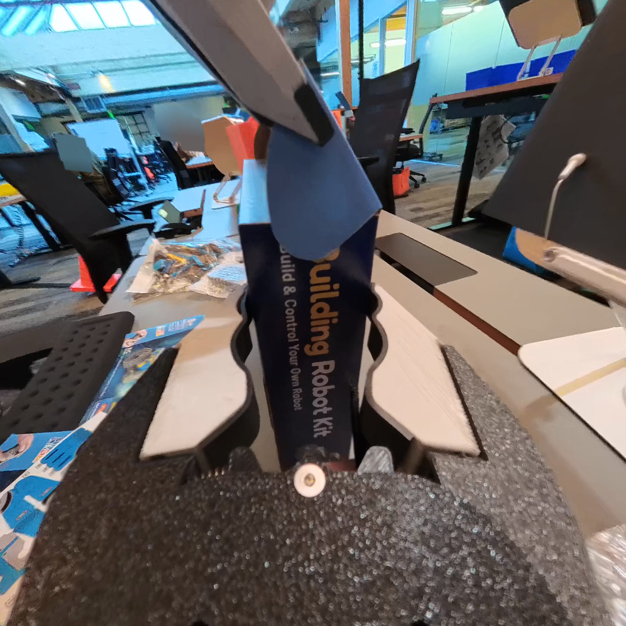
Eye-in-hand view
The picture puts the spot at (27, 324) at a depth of 196.4 centimetres.
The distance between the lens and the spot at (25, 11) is 422.0 centimetres.
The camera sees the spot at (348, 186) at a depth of 9.1 centimetres.
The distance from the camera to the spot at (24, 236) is 396.8 centimetres.
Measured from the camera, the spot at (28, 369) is 45.2 centimetres away.
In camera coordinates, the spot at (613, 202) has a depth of 20.5 centimetres.
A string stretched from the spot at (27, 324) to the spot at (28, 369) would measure 223.3 centimetres.
